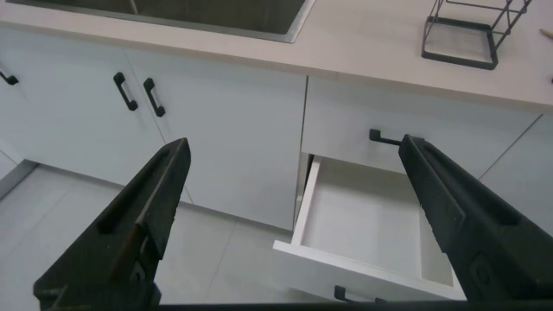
* **the surface at [344, 195] / the open drawer at [372, 225] distance:** 4in
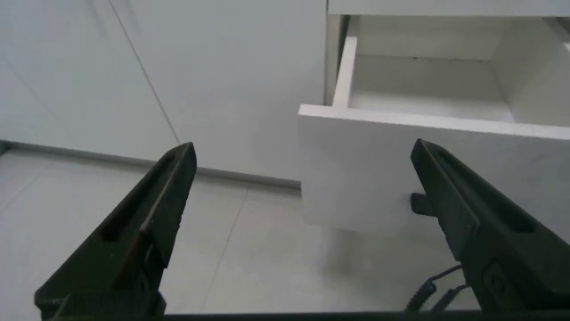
* **the floor at [223, 241] / the surface at [266, 140] distance:** 13in
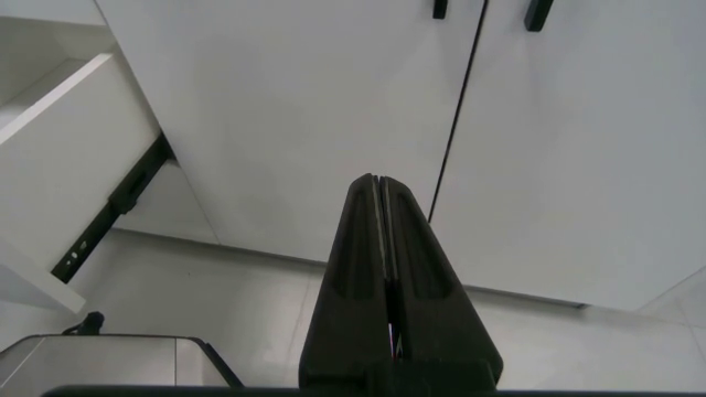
* **the surface at [665, 133] / the white cabinet doors at [331, 99] distance:** 15in
